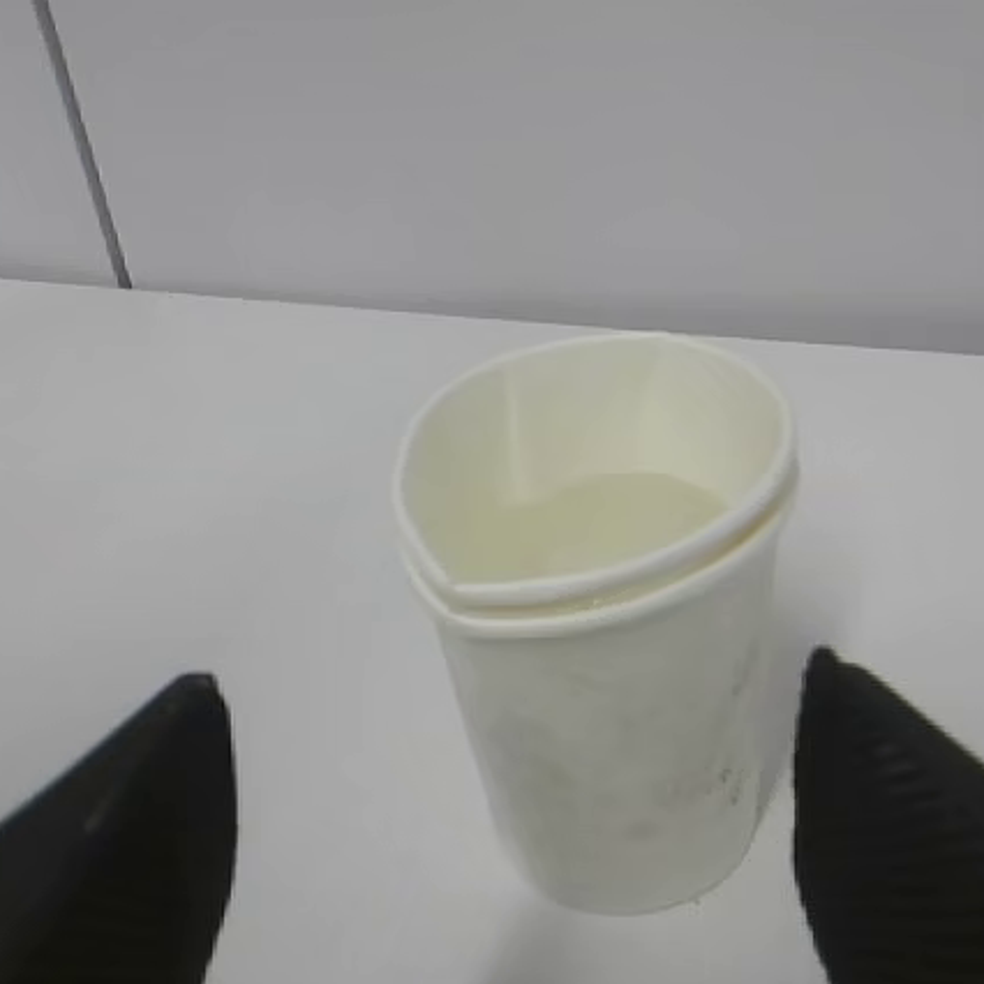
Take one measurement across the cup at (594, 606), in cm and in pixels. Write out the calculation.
True span: about 10.8 cm
Edges: (594, 338), (594, 911)
Apparent span = 911 - 338 = 573 px
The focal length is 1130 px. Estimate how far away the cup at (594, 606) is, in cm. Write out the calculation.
Distance = focal length * true span / apparent span = 1130 * 10.8 / 573 = 21.3 cm
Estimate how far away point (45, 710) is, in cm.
28.1
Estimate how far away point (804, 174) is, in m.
0.377
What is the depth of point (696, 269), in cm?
41.0
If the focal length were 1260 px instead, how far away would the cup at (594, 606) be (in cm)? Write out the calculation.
Distance = focal length * true span / apparent span = 1260 * 10.8 / 573 = 23.7 cm
